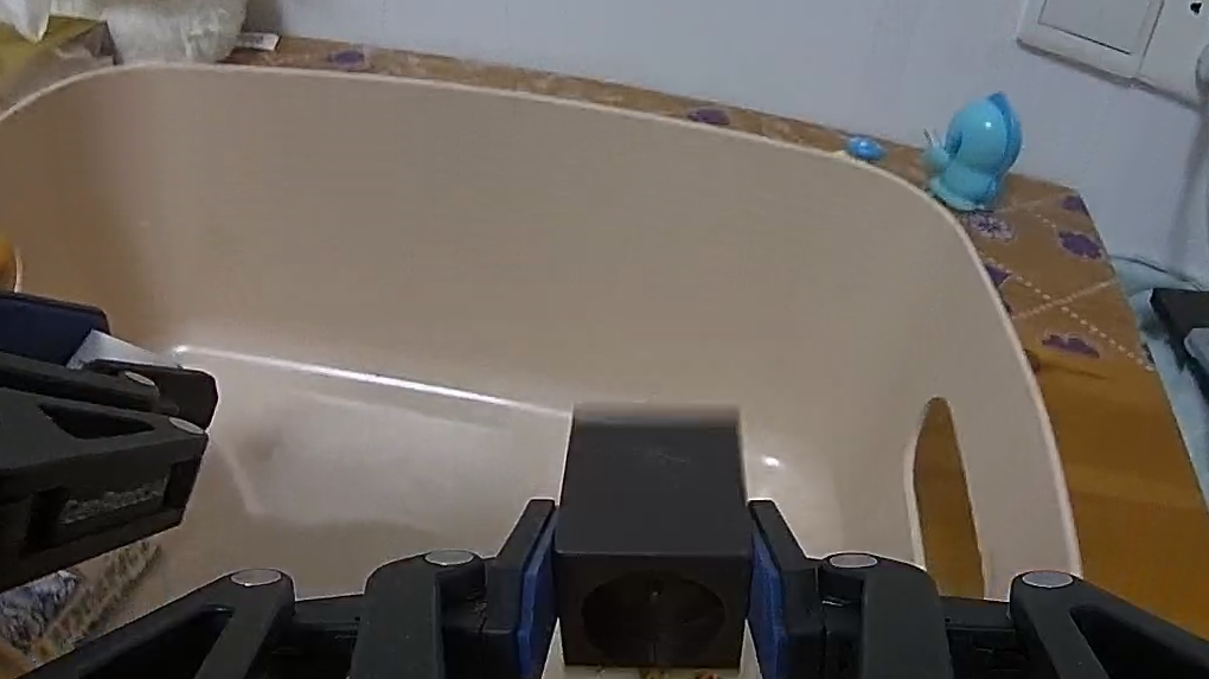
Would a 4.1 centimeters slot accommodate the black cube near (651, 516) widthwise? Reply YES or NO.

YES.

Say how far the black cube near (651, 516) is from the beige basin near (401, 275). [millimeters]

196 millimeters.

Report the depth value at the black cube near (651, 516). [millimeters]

130 millimeters.

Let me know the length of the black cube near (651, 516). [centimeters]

4.2 centimeters.

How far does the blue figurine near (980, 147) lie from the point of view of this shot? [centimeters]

48.2 centimeters.

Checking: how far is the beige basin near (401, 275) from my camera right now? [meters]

0.299 meters.

